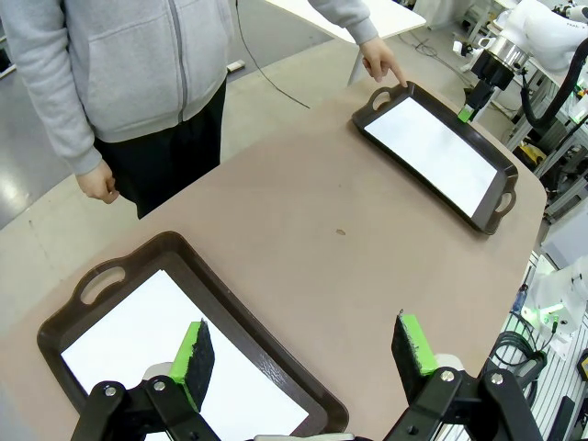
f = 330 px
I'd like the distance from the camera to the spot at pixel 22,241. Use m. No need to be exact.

The camera is 1.28 metres from the spot at pixel 22,241.

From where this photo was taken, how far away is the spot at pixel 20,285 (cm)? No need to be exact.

Maybe 117 centimetres.

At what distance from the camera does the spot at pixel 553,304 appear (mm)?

About 656 millimetres.

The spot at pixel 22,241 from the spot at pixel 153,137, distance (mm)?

approx 1285 millimetres

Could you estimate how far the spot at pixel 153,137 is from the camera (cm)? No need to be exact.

The camera is 62 centimetres from the spot at pixel 153,137.

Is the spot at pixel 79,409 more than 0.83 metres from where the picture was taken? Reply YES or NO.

NO

